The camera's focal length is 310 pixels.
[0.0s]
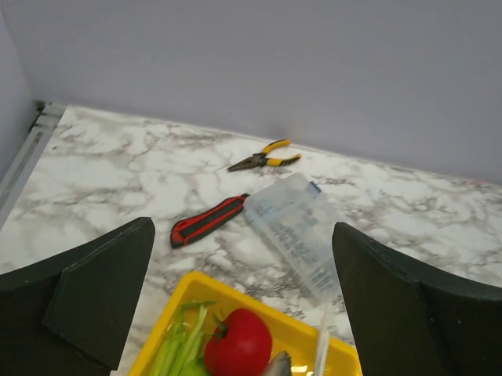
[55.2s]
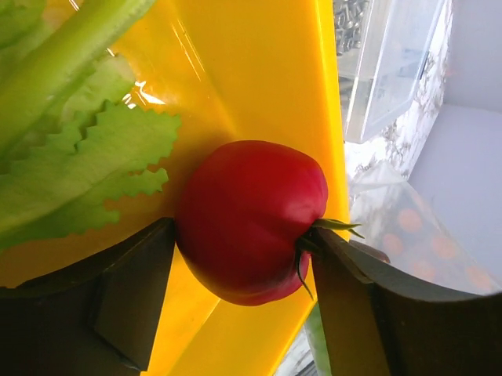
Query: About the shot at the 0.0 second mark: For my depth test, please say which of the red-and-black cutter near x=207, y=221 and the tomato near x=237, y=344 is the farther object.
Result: The red-and-black cutter.
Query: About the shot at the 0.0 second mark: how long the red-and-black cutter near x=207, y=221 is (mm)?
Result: 134 millimetres.
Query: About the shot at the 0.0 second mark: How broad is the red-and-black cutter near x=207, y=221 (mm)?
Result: 34 millimetres.
